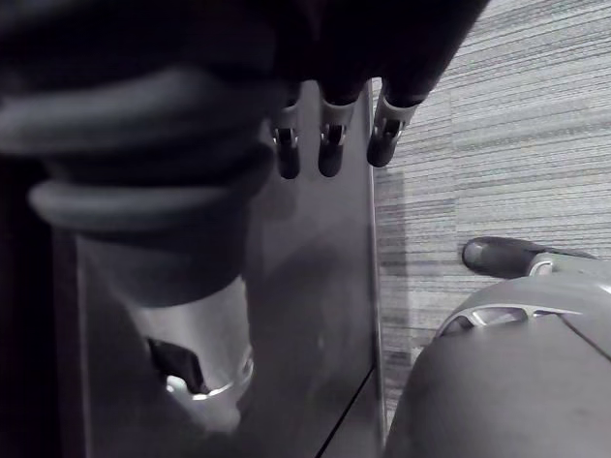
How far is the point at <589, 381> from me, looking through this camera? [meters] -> I'd say 0.118 meters.
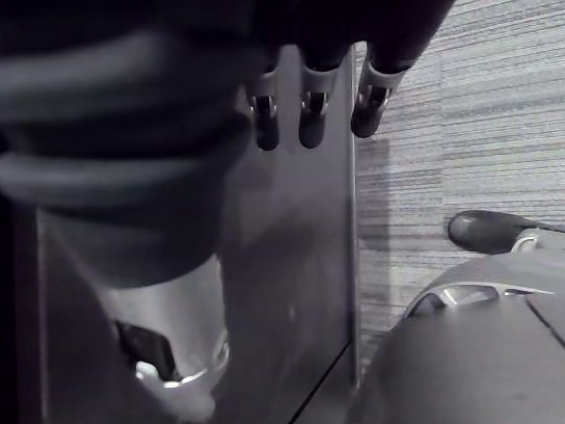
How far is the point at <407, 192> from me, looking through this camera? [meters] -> I'd say 0.595 meters.
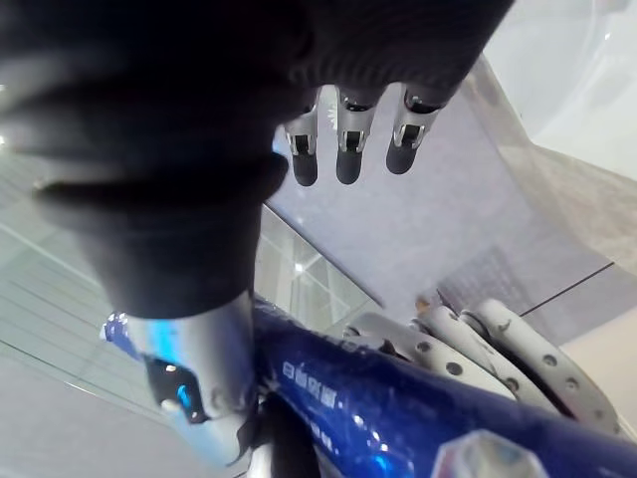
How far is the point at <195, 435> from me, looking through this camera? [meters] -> I'd say 0.073 meters.
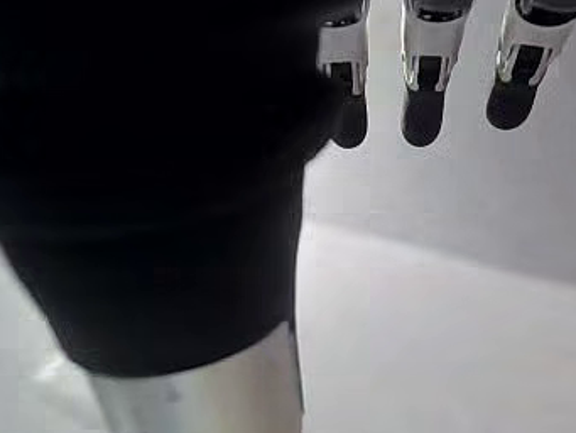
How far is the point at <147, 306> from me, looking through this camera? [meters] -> I'd say 0.066 meters.
